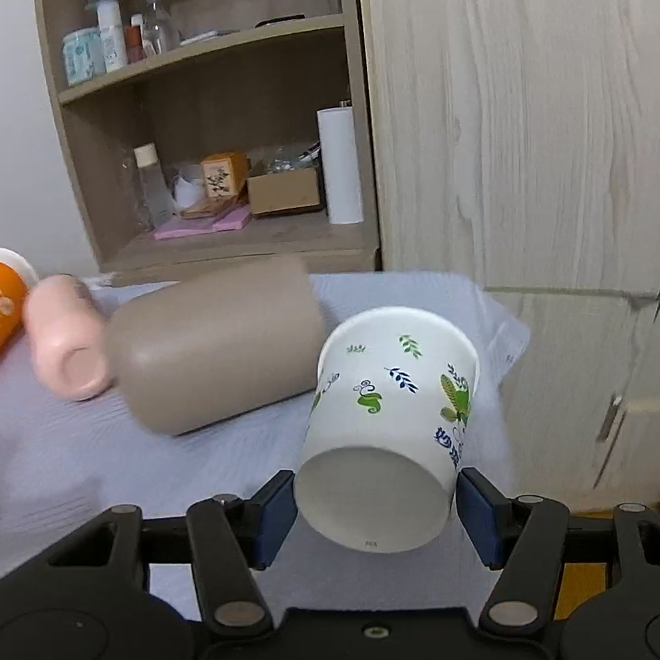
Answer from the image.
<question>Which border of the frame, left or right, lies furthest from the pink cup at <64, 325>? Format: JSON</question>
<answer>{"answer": "right"}</answer>
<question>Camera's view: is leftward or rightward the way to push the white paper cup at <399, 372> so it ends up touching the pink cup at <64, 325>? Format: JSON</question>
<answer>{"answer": "leftward"}</answer>
